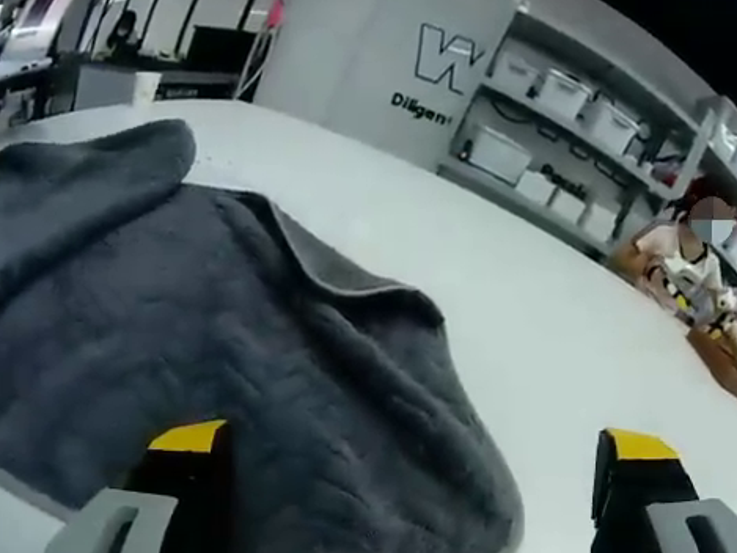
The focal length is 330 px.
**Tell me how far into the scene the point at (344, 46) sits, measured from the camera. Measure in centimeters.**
I'd estimate 221 cm.

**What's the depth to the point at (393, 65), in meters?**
I'd say 2.25 m.

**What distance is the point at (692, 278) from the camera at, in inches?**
Somewhere near 30 in.

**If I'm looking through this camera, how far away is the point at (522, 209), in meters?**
Somewhere near 2.32 m.

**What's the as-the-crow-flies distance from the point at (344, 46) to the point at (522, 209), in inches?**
I'd say 76 in.

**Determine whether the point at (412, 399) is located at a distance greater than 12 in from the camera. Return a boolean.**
false

